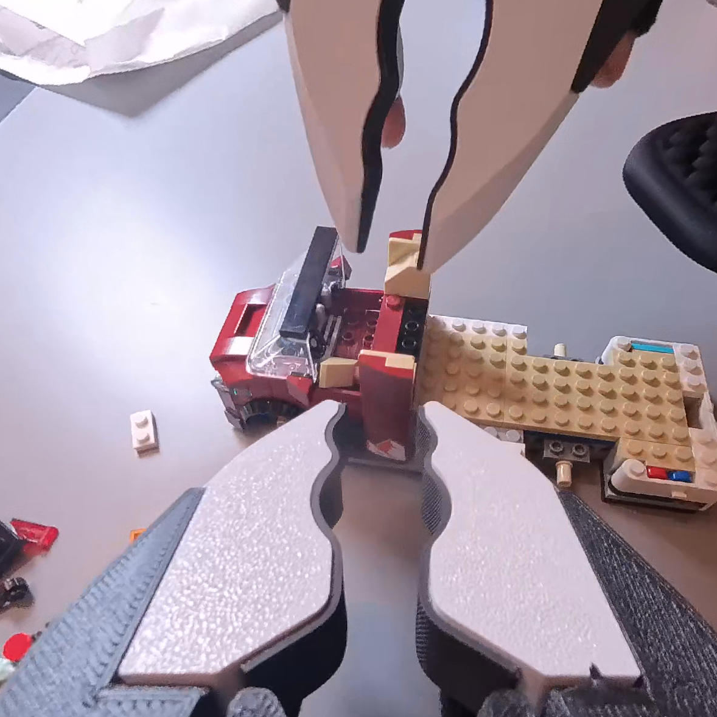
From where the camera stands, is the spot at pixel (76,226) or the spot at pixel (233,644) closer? Comparing the spot at pixel (76,226) with the spot at pixel (233,644), the nearer to the camera is the spot at pixel (233,644).
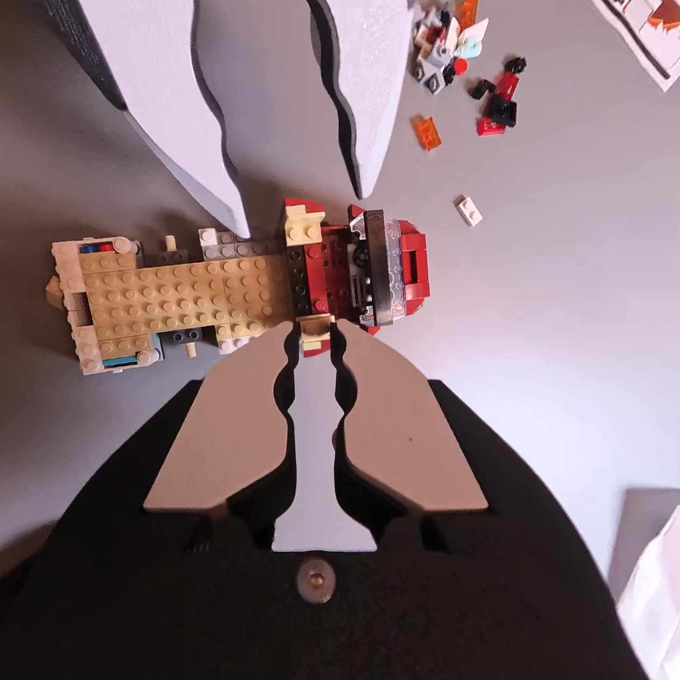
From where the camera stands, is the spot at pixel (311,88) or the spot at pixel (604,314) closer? Comparing the spot at pixel (311,88) with the spot at pixel (604,314), the nearer to the camera is the spot at pixel (311,88).
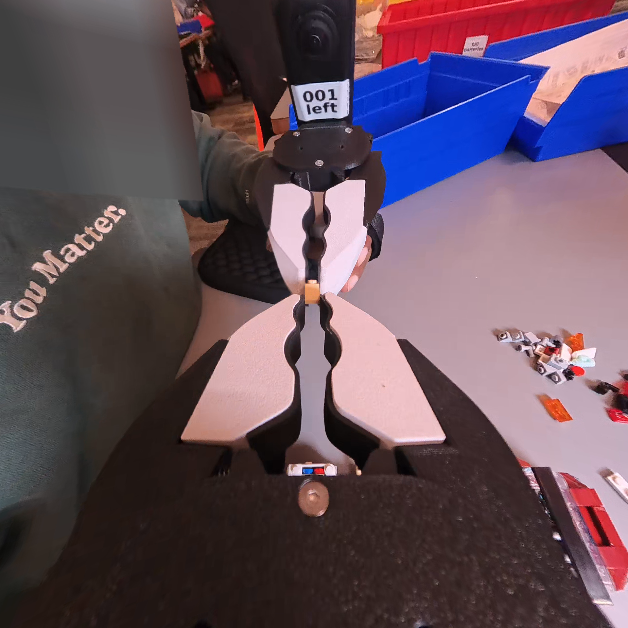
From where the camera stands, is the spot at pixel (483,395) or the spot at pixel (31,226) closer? Comparing the spot at pixel (483,395) with the spot at pixel (31,226), the nearer to the camera is the spot at pixel (31,226).
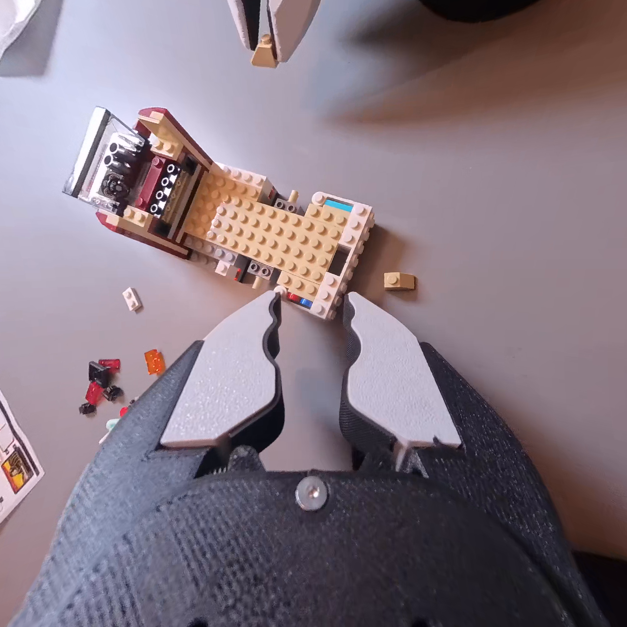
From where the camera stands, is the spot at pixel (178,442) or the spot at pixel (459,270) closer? Comparing the spot at pixel (178,442) with the spot at pixel (459,270), the nearer to the camera is the spot at pixel (178,442).
